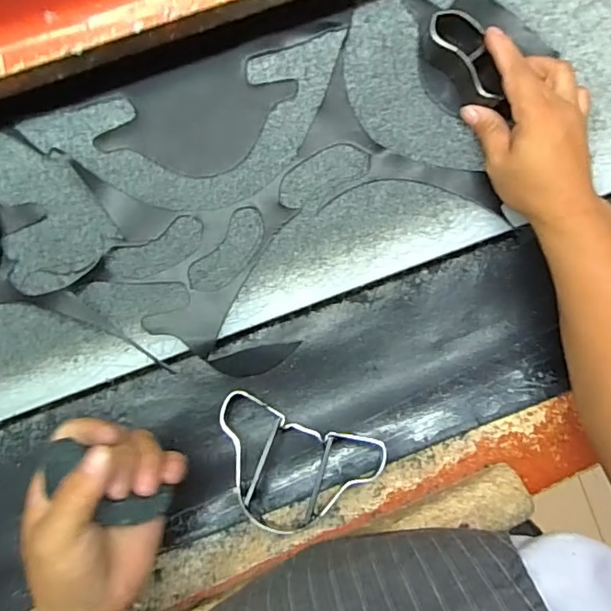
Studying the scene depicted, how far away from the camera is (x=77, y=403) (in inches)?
17.65

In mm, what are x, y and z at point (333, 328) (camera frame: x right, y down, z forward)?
(24, 20, 463)

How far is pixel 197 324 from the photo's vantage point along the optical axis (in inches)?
16.53

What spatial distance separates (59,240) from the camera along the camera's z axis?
1.373ft

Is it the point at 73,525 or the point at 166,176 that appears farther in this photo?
the point at 166,176

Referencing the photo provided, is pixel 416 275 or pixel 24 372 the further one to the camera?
pixel 416 275

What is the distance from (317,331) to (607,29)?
0.360m

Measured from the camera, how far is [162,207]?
1.396ft

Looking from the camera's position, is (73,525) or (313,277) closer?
(73,525)

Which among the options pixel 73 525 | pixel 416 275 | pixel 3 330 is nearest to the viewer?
pixel 73 525

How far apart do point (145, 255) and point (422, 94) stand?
260mm

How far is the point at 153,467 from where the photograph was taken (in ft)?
1.105

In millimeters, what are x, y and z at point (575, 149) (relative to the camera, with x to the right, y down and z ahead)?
(200, -116, 389)

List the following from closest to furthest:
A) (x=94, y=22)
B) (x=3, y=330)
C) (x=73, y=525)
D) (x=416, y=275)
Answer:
(x=73, y=525) → (x=94, y=22) → (x=3, y=330) → (x=416, y=275)

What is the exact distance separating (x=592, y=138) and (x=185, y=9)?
0.342 metres

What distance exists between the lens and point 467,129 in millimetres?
439

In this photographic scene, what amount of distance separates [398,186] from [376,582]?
295 millimetres

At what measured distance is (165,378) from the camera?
0.458m

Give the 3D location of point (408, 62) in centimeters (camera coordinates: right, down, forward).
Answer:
(8.5, -20.1, 44.2)

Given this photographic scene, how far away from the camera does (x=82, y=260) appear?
42.0cm

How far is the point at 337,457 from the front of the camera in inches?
17.21

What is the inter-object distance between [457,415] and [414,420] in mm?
37

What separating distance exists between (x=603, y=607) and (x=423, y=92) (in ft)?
1.239
